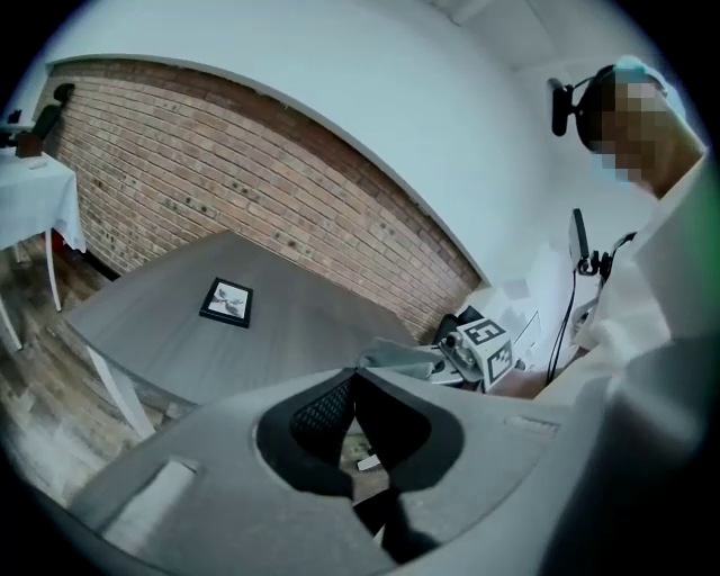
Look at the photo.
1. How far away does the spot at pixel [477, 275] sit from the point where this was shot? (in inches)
55.5 in
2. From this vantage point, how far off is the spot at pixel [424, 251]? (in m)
1.130 m
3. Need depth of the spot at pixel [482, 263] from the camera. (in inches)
45.9 in
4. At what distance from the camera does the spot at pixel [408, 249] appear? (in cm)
108.9 cm
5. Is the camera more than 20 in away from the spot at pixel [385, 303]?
yep
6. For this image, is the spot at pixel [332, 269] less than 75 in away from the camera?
yep
